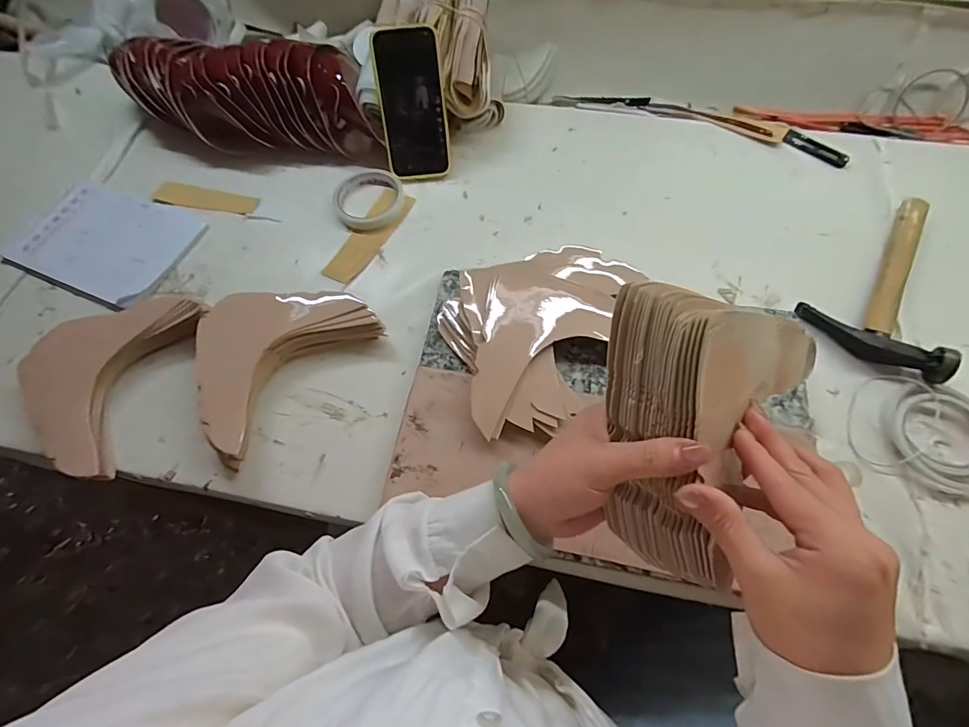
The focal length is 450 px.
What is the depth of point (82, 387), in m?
0.453
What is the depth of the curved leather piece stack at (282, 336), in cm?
47.6
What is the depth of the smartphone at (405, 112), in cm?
56.5
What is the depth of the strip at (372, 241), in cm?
56.4
